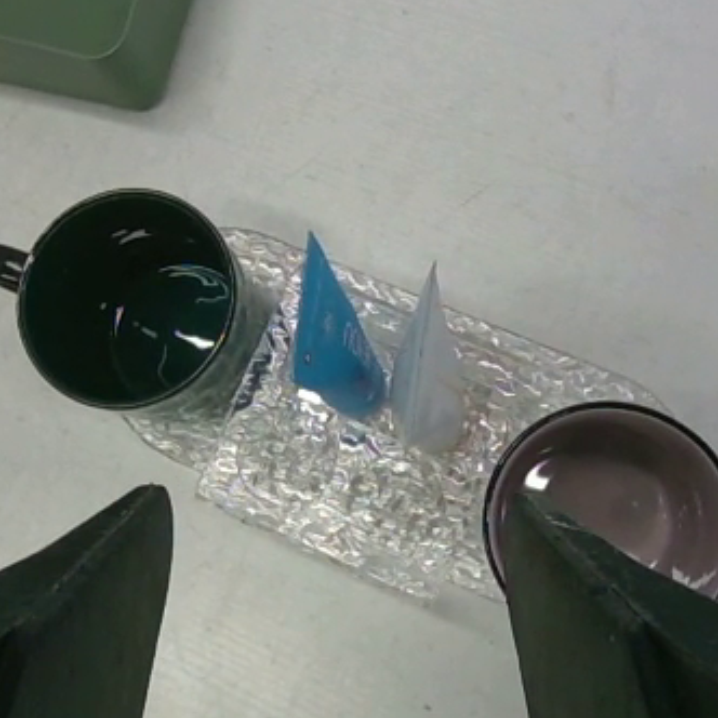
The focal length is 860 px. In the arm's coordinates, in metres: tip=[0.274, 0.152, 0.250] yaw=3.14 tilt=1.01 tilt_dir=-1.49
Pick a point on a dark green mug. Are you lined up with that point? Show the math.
Dark green mug: pixel (141, 314)
Going straight down, the gripper lands at: (407, 518)
Gap right in the picture ≈ -0.127 m
Gap up in the picture ≈ 0.097 m
Picture right, in the arm's axes = (cos(yaw), sin(yaw)) = (cos(3.14), sin(3.14)) = (-1.000, 0.002)
Picture up, in the arm's axes = (-sin(yaw), cos(yaw)) = (-0.002, -1.000)
Move = gap right × picture right + gap up × picture up = -0.127 × (-1.000, 0.002) + 0.097 × (-0.002, -1.000) = (0.127, -0.097) m
Target = tip + move = (0.274, 0.152) + (0.127, -0.097) = (0.401, 0.055) m
Length of the move = √(0.127² + (-0.097)²) = 0.160 m
Lined up (within 0.02 m)? 0.160 ≥ 0.02, so no
